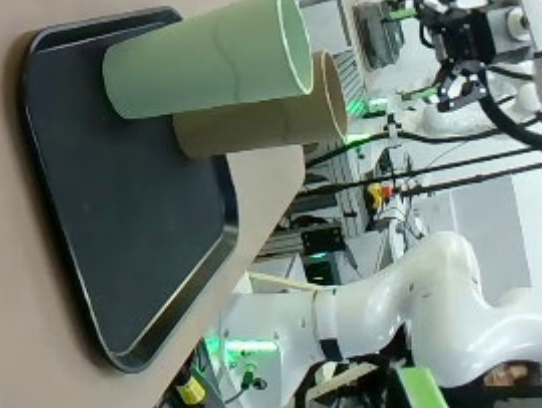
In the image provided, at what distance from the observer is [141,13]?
2.059 ft

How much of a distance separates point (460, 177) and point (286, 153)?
1.854 metres

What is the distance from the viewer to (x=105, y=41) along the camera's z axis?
58.7 centimetres

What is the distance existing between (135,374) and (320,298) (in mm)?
553

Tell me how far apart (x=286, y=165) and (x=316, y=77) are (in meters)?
0.429

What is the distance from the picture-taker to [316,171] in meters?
2.519

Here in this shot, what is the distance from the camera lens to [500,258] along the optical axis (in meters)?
2.591

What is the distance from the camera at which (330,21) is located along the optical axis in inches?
116.23

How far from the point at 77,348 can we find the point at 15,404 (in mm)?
81

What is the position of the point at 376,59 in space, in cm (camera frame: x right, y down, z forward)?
(36.0, -48.3, 241.1)

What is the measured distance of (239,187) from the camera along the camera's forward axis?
2.804ft

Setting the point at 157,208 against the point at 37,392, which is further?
the point at 157,208

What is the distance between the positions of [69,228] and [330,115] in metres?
0.264

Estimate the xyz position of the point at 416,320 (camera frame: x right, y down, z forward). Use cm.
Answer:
(20.6, 16.5, 100.7)

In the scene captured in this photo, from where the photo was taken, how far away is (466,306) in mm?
977

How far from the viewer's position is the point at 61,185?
19.44 inches

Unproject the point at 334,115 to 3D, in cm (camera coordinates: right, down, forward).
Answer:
(5.7, -7.8, 64.8)

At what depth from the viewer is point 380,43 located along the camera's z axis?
95.72 inches

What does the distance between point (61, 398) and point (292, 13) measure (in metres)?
0.346
